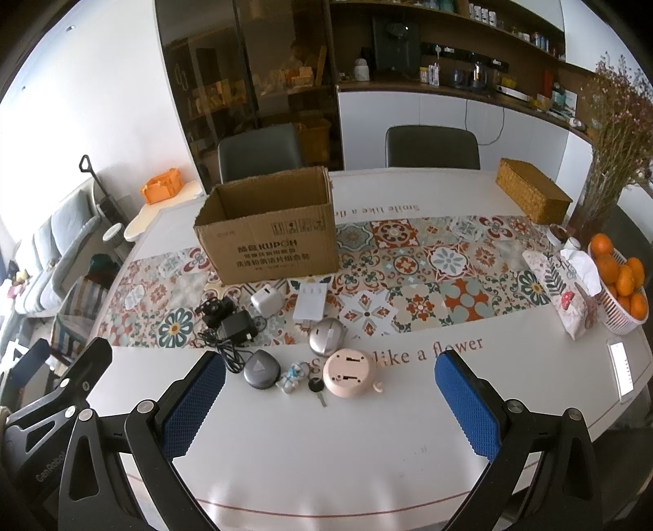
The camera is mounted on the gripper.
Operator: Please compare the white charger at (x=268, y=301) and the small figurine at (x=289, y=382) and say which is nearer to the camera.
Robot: the small figurine
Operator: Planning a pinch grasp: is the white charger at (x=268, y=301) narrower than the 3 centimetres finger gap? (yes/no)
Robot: no
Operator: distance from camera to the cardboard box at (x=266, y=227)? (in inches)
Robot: about 14.8 inches
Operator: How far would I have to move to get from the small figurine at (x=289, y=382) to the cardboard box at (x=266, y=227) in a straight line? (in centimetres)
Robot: about 23.2 centimetres
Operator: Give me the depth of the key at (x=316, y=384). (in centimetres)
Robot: about 33.3 centimetres
